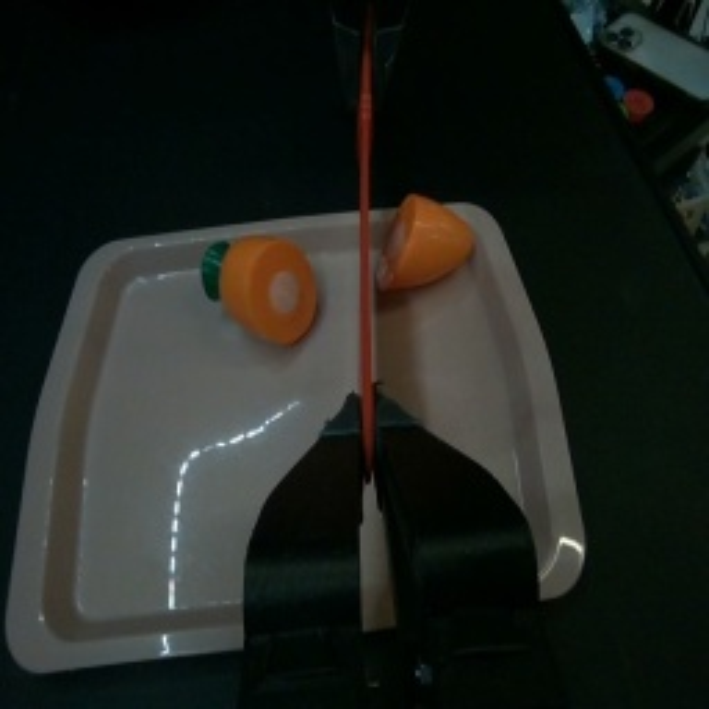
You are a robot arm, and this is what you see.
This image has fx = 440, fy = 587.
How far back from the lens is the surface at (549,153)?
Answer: 10.6 in
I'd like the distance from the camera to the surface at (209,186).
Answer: 10.4 in
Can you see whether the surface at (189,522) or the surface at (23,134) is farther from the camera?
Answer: the surface at (23,134)
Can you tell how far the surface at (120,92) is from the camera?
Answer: 11.7 in
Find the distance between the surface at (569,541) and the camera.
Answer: 6.6 in
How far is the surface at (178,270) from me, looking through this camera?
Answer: 8.9 in
